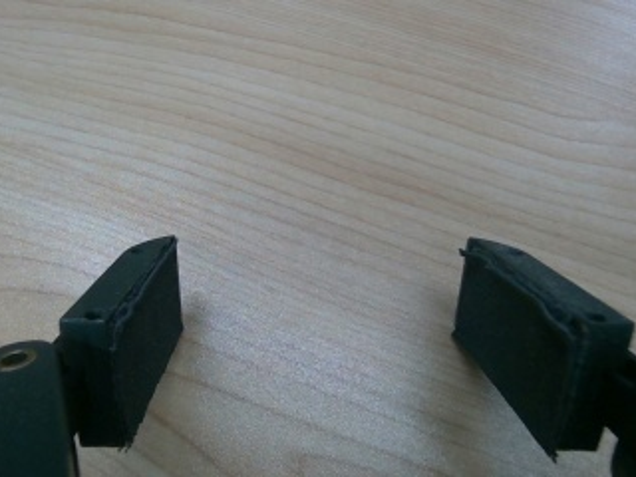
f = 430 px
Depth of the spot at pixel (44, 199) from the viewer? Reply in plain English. Around 4.6 inches.
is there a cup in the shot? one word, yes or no No
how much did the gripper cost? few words Can't tell from the photo.
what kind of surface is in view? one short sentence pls It's a light surface with a wood-grain pattern.
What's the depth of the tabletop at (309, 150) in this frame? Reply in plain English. Its depth is about 5.2 inches.
